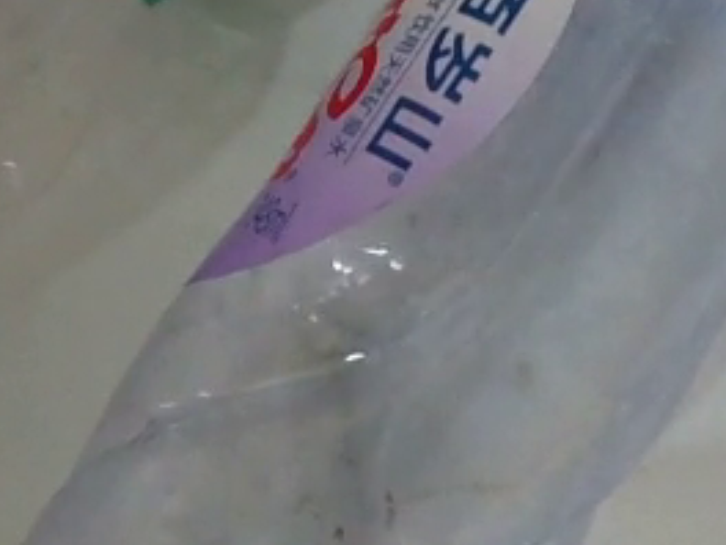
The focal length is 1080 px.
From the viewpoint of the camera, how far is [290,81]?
158 millimetres

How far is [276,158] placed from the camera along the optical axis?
157mm

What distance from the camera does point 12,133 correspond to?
15.7cm

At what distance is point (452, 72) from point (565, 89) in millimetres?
11

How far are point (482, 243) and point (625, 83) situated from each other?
0.022 m

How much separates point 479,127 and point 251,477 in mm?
41

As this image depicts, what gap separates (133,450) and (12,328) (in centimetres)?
5.3

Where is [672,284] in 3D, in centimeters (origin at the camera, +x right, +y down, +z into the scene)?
(3.3, 0.1, 11.1)

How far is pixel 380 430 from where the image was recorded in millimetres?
106

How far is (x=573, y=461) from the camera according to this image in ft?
0.350

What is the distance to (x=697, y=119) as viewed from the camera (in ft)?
0.355

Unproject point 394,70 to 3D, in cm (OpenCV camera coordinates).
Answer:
(0.3, -2.0, 10.8)

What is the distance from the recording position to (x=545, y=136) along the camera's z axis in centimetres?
10.7

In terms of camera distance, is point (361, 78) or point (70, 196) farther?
point (70, 196)

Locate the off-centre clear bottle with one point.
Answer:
[507,284]

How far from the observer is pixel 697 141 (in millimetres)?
109

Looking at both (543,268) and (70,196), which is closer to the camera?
(543,268)

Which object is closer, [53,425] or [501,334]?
[501,334]
